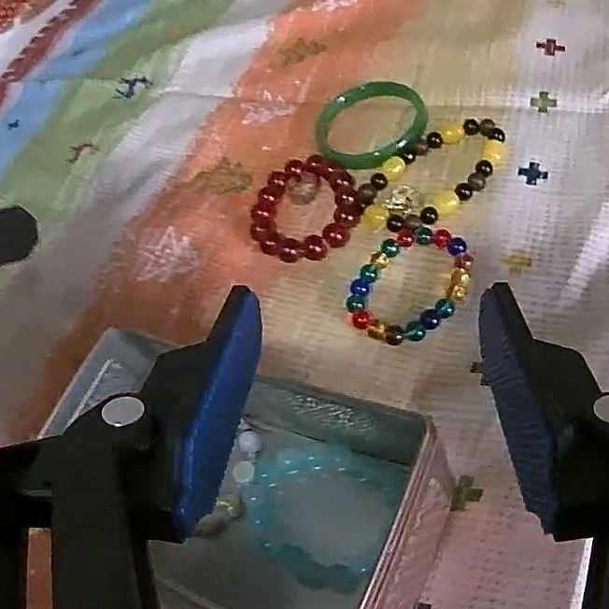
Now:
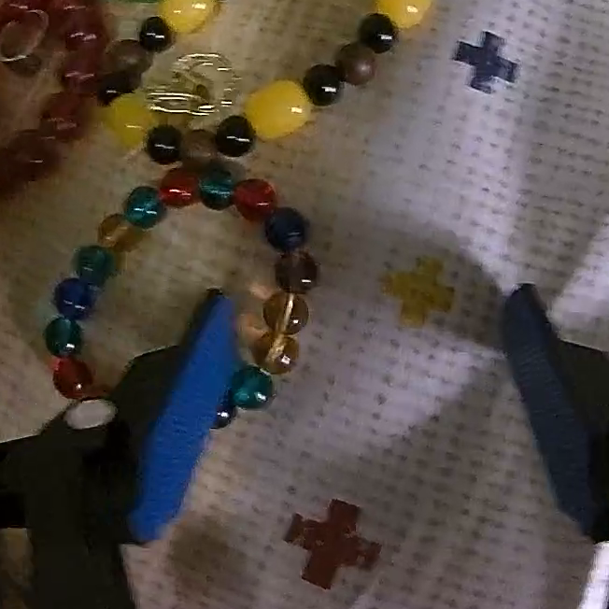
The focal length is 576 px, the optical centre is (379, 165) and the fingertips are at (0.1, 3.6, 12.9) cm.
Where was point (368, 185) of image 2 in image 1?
[489, 226]
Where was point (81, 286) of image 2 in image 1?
[363, 282]
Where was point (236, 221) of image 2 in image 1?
[433, 249]
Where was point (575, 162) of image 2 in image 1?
[578, 203]
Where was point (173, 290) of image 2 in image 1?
[405, 283]
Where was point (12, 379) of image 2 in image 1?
[323, 330]
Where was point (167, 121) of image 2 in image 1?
[395, 213]
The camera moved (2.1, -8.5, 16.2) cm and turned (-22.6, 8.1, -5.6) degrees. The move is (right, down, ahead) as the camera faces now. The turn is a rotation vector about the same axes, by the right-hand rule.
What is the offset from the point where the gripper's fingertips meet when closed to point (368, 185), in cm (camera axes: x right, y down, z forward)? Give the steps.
Match in image 1: (489, 226)
Lens distortion: small
Corrected for the turn = (489, 226) rotated by (22.6, -8.1, 5.6) degrees = (413, 2)
Shift in y = 2 - 185 = -183 px
Pixels from centre = 2 - 165 = -163 px
Depth = (focal length * move down - pixels from centre * move ahead) / shift = (576 * (-8.5) - (-163) * 16.2) / (-183) = (-4896 - (-2640.6)) / (-183) = -2255.4 / (-183) = 12.3 cm
Right of the camera = (x - centre x) * depth / focal length = (368 - 379) * 12.3 / 576 = -0.2 cm
Down from the camera = (y - centre y) * depth / focal length = (185 - 165) * 12.3 / 576 = 0.4 cm
From the fingertips = (right, down, depth) - fingertips = (-0.2, 0.4, 12.3) - (0.1, 3.6, 12.9) = (-0.3, -3.2, -0.6) cm
Between the fingers? no
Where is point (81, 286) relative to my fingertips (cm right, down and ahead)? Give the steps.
Match in image 1: (363, 282)
Lens distortion: significant, but it mostly cancels in the depth
Corrected for the turn = (363, 282) rotated by (22.6, -8.1, 5.6) degrees = (279, 46)
Shift in y = 46 - 286 = -240 px
Pixels from centre = 46 - 165 = -119 px
Depth = (focal length * move down - pixels from centre * move ahead) / shift = (576 * (-8.5) - (-119) * 16.2) / (-240) = (-4896 - (-1927.8)) / (-240) = -2968.2 / (-240) = 12.4 cm
Right of the camera ~ -7.2 cm
Down from the camera ~ 2.9 cm
From the fingertips = (right, down, depth) - fingertips = (-7.2, 2.9, 12.4) - (0.1, 3.6, 12.9) = (-7.3, -0.7, -0.5) cm
Between the fingers? no
